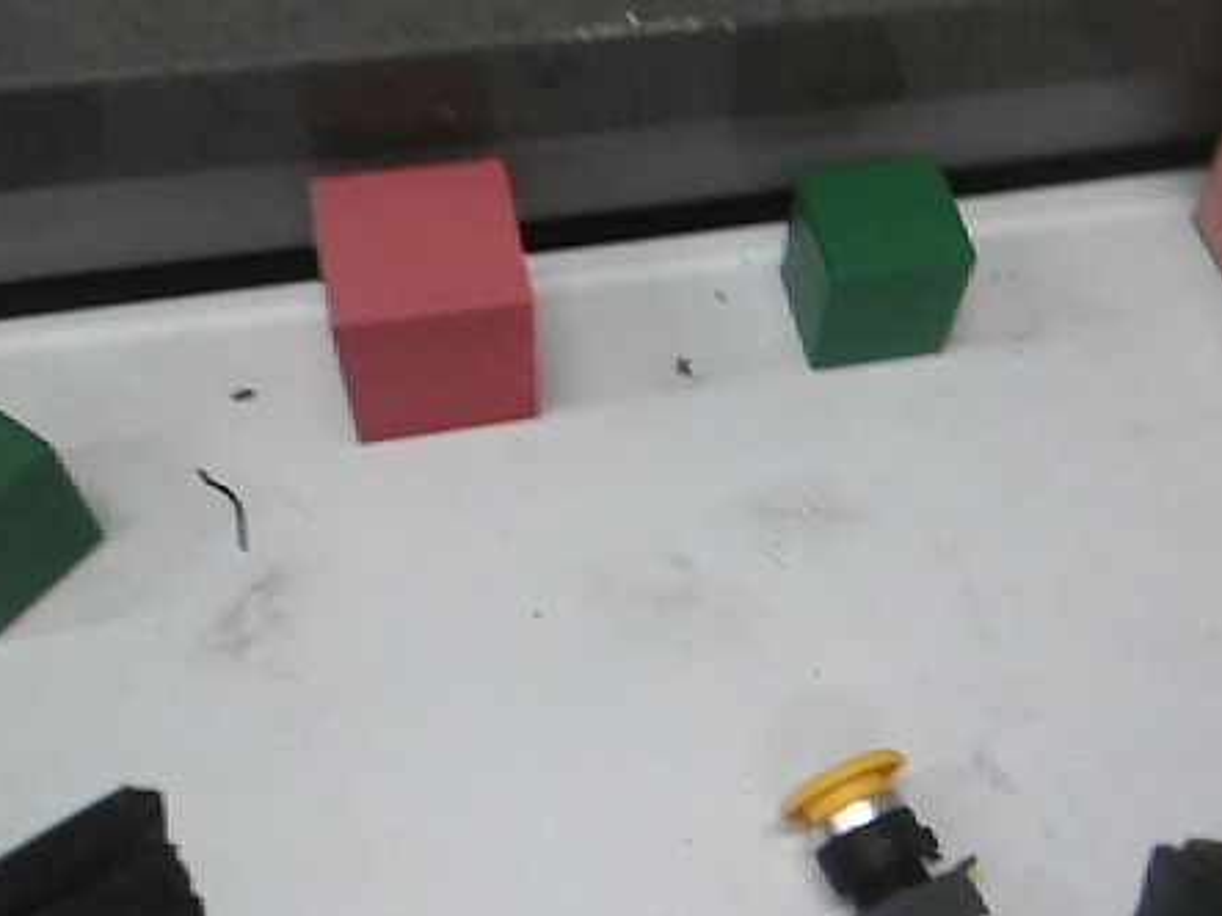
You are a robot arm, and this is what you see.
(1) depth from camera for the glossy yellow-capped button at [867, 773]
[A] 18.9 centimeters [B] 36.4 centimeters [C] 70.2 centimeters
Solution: [B]
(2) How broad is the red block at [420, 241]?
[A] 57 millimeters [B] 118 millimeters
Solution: [A]
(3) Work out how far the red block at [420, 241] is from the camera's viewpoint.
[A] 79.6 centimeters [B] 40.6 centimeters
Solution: [B]
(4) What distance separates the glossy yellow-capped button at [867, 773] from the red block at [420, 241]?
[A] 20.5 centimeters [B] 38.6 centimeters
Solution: [A]
